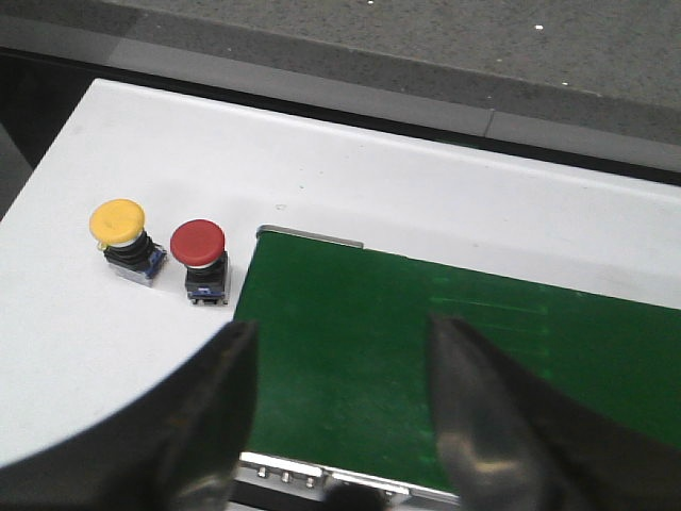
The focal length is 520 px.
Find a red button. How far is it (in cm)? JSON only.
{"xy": [197, 242], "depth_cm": 37.3}
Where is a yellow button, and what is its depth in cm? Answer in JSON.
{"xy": [117, 223], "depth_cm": 37.9}
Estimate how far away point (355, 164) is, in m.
0.514
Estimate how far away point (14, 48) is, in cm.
57.2
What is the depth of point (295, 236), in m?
0.384
